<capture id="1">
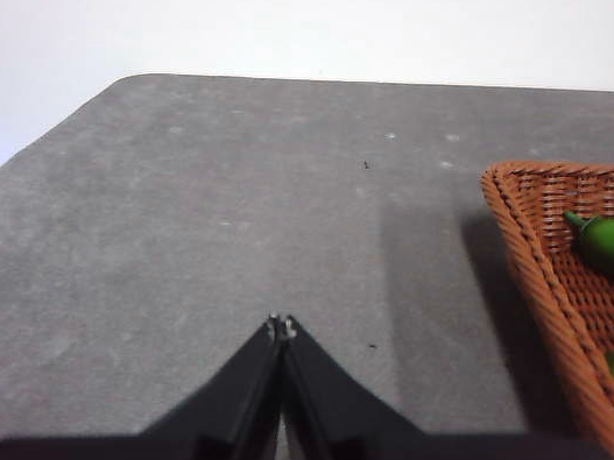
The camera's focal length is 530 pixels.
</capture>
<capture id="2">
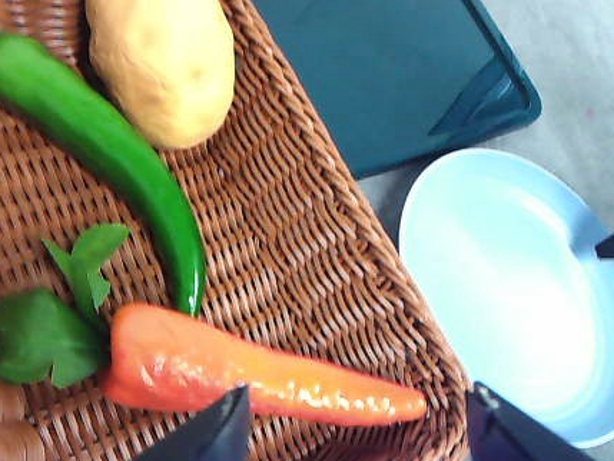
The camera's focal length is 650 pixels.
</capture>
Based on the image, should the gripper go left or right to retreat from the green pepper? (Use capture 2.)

Right

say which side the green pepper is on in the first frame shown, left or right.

Right

